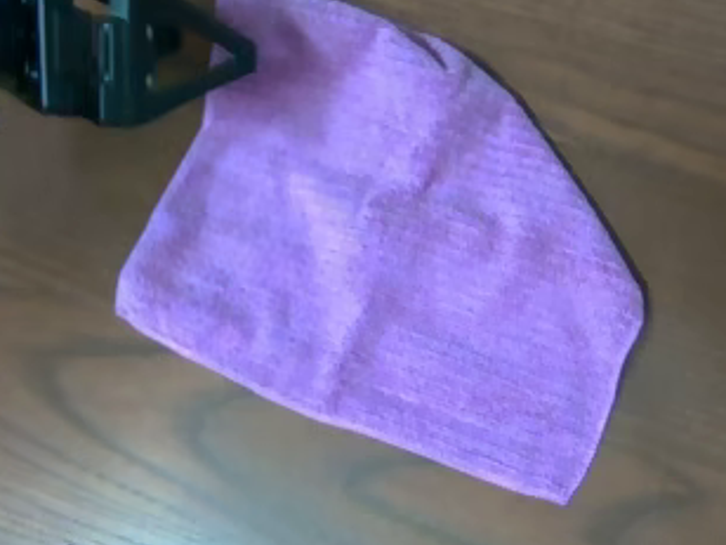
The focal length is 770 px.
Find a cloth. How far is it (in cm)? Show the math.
Pixel: (378, 265)
Opposite edges: (187, 159), (639, 323)
Size in pixels = √((639 − 187)² + (323 − 159)²) = 481 px
Actual size ≈ 27.9 cm
Depth = focal length × actual size ÷ size in pixels = 770 × 27.9 ÷ 481 = 44.7 cm
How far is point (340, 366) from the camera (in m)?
0.427
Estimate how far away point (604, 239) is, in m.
0.433
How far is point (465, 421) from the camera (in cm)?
41.7
